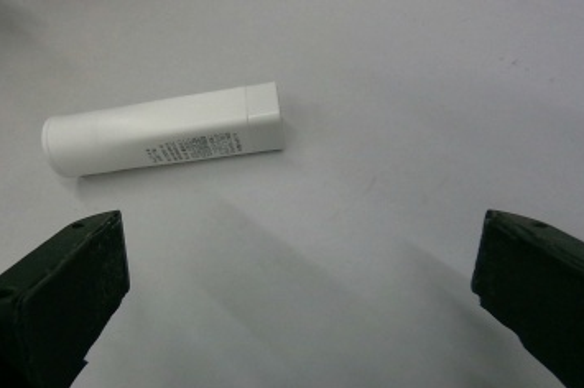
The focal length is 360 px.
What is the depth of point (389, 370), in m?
0.10
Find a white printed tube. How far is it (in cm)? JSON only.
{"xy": [219, 124], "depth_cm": 12.8}
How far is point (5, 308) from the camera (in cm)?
5.3
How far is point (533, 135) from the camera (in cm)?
12.9
